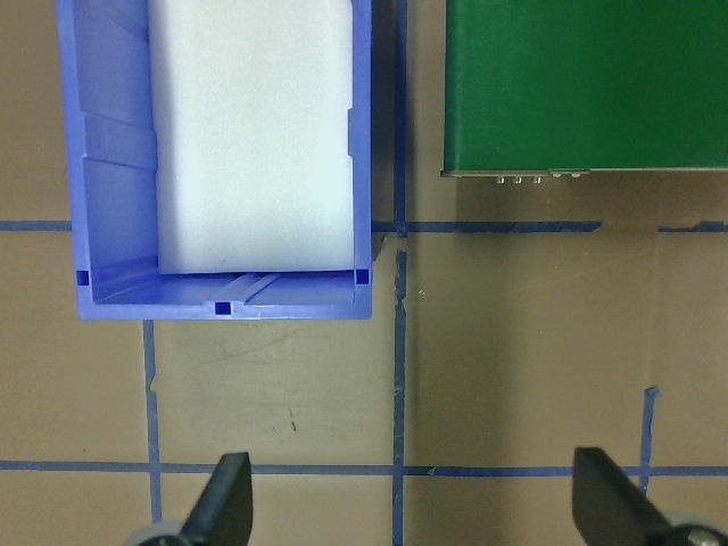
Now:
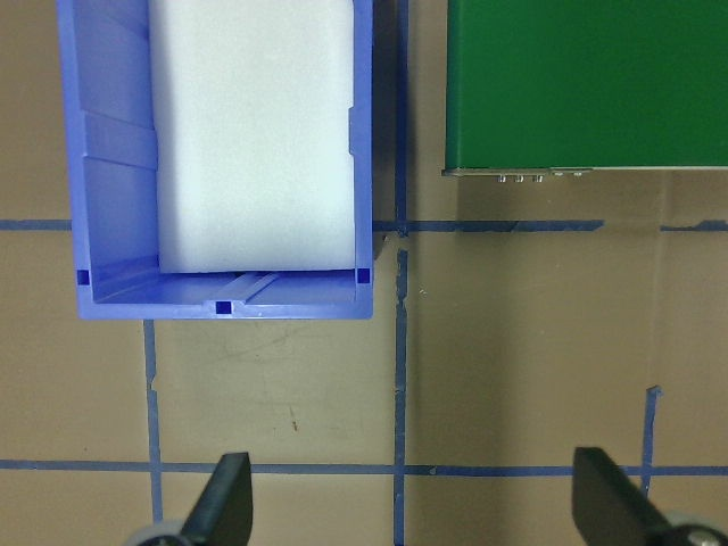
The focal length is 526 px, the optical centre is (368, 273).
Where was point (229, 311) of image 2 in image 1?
[228, 311]
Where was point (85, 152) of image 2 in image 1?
[85, 153]
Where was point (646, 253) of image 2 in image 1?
[644, 254]
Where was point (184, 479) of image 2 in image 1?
[184, 480]
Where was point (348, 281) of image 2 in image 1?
[347, 282]
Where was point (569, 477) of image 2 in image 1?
[568, 477]
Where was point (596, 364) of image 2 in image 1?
[595, 365]
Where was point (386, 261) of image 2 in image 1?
[385, 261]
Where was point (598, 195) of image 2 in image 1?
[597, 196]
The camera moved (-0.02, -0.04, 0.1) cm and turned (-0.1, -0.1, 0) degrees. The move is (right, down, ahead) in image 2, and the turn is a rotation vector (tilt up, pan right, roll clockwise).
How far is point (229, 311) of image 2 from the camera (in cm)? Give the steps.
Same point in image 1: (228, 311)
Lens distortion: small
Corrected for the turn = (228, 311) rotated by (0.1, 0.1, 0) degrees = (229, 310)
Disparity in y = 310 − 311 = -1 px, too small to triangulate
Estimated depth ≈ 35.2 cm
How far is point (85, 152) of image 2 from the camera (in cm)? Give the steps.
Same point in image 1: (85, 153)
Lens distortion: small
Corrected for the turn = (85, 153) rotated by (0.1, 0.1, 0) degrees = (86, 152)
Disparity in x = 86 − 85 = 1 px, too small to triangulate
Estimated depth ≈ 34.9 cm
